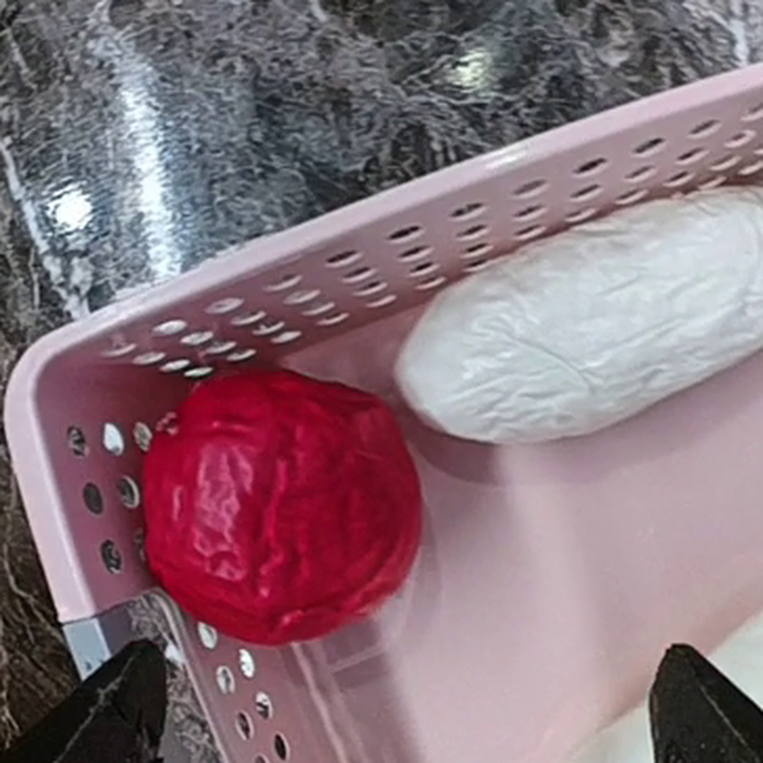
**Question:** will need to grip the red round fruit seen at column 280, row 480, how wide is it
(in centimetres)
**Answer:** 6.7

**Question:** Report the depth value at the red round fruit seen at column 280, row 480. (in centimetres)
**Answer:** 15.4

